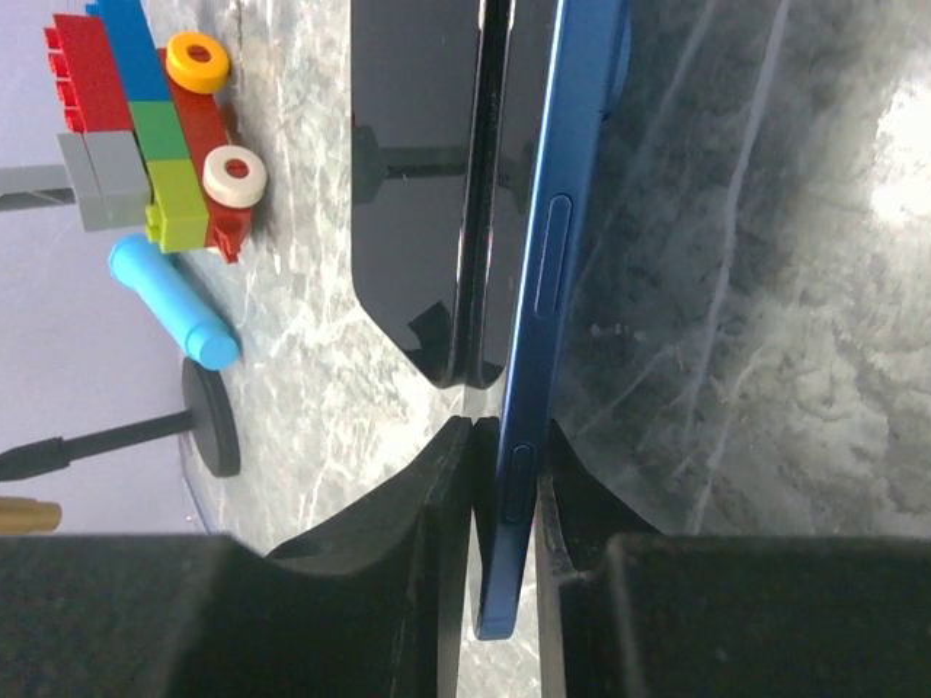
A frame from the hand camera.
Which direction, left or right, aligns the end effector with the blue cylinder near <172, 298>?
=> left
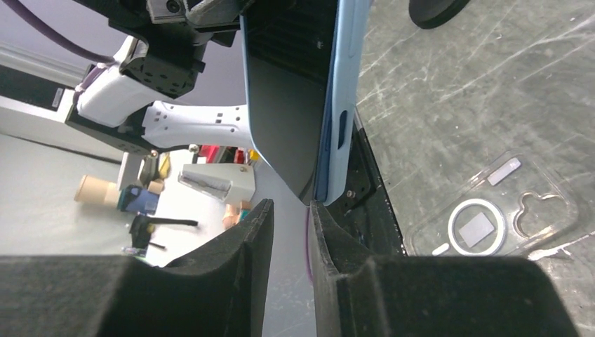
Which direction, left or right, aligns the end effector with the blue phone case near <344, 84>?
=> right
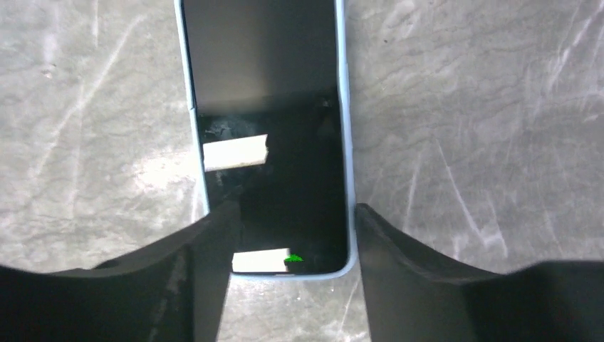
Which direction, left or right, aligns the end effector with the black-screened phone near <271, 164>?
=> left
